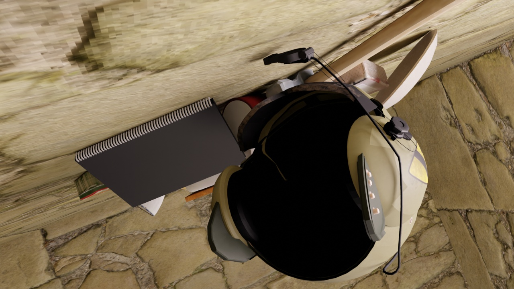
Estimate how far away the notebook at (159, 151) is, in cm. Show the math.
Edges: (99, 181), (228, 128)
Physical size ≈ 20.8 cm
Size in the image = √((228 - 99)² + (181 - 128)²) = 139 px
Focal length ≈ 370 px
Distance from the camera = focal length · physical size / size in the image = 370 · 20.8 / 139 = 55.4 cm
